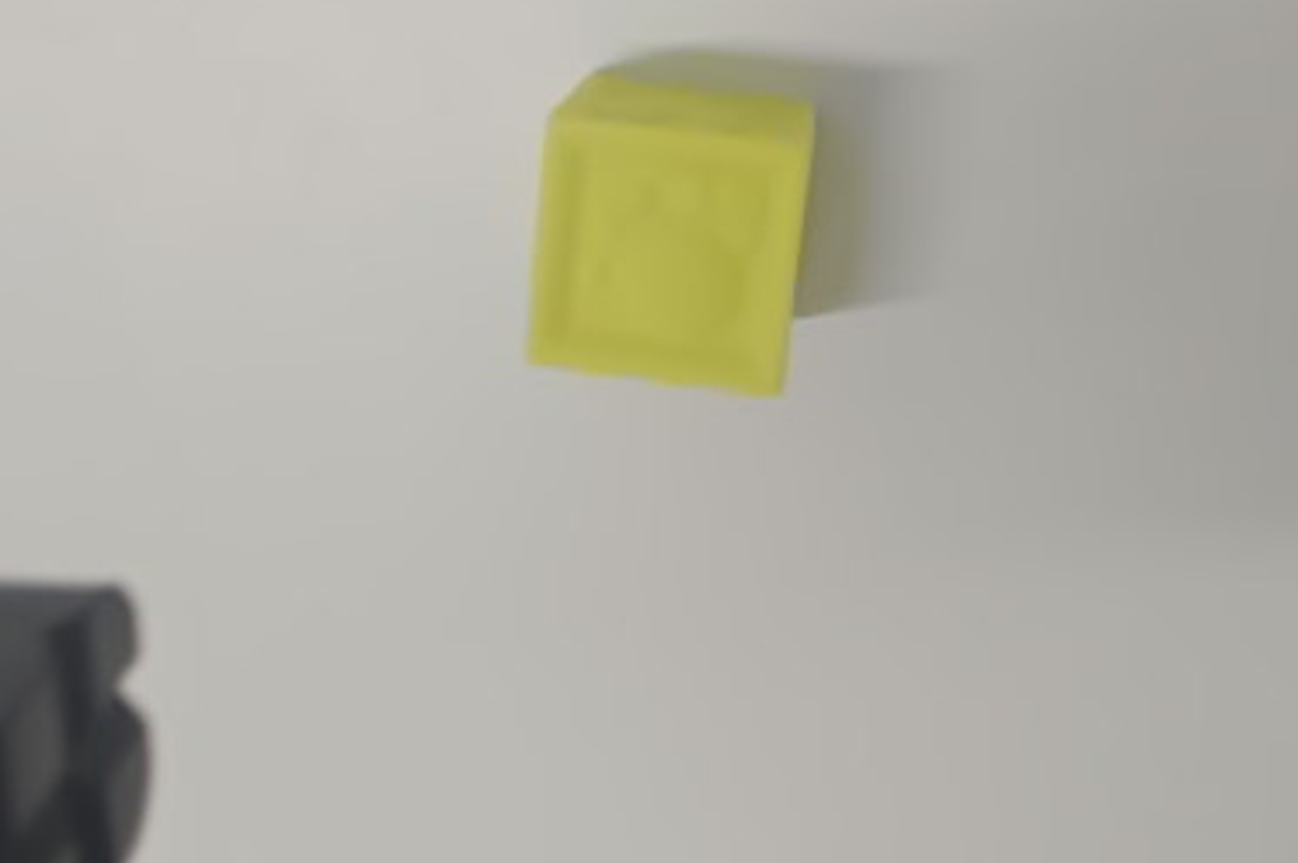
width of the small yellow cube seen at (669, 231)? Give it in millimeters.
54
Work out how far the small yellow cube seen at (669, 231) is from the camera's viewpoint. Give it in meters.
0.363
